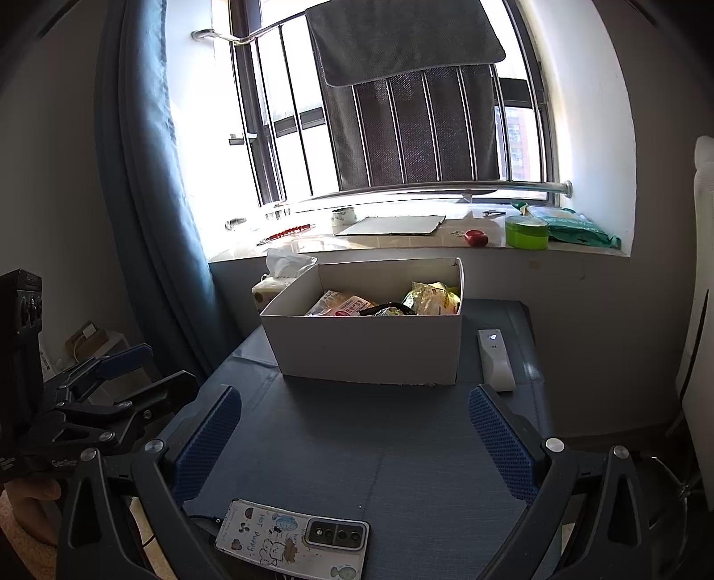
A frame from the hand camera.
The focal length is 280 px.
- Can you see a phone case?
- Yes.
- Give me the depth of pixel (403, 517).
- About 21.7 cm.
